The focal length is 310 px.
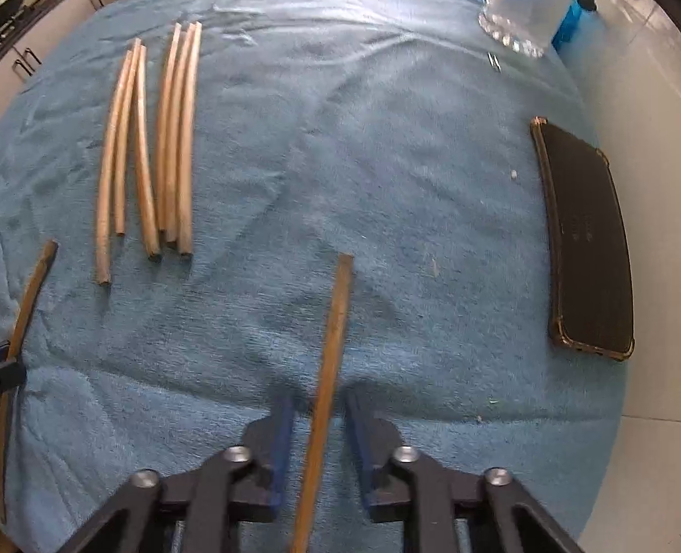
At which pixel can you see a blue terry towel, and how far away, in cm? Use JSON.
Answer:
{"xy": [372, 180], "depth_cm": 14.5}

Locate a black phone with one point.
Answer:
(588, 249)

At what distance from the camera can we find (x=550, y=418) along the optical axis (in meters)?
0.120

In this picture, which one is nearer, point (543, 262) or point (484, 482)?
point (484, 482)

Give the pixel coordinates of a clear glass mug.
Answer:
(522, 14)

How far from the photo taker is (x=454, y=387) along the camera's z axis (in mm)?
122

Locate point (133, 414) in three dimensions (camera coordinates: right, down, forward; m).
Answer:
(-0.097, 0.062, 0.109)

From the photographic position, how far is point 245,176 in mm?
142

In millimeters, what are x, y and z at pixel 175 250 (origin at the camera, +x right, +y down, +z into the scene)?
(-78, -14, 131)

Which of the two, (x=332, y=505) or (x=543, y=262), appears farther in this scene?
(x=543, y=262)

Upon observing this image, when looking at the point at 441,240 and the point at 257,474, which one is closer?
the point at 257,474

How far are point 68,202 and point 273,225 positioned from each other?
145mm

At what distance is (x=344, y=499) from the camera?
0.107 m

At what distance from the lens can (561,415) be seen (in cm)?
12.1

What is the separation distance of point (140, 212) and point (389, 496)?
0.163 meters

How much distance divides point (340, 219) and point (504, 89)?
0.574 ft

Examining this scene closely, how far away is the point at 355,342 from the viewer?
126mm

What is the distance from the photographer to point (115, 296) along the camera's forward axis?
12.3cm

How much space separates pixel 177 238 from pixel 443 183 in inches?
5.25

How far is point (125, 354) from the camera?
11.6 centimetres
